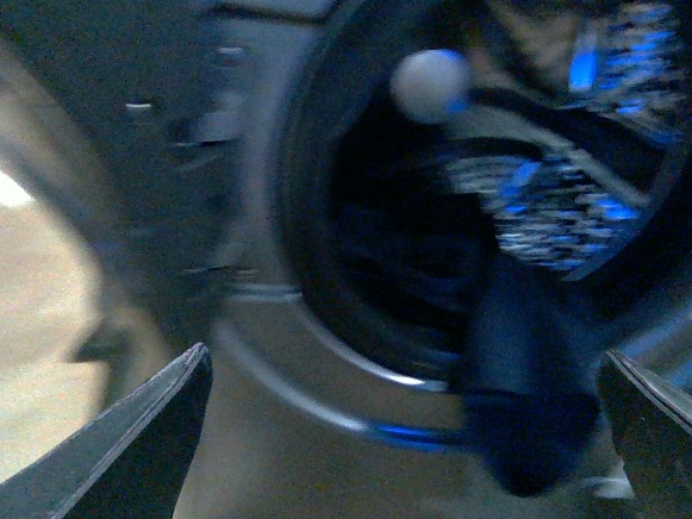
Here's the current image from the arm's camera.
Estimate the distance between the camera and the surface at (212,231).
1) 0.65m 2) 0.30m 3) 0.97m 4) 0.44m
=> 2
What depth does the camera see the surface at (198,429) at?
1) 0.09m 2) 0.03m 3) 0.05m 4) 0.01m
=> 1
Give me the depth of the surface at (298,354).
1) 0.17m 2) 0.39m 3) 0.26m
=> 2
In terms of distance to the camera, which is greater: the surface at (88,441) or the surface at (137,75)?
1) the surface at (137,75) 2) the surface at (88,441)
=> 1
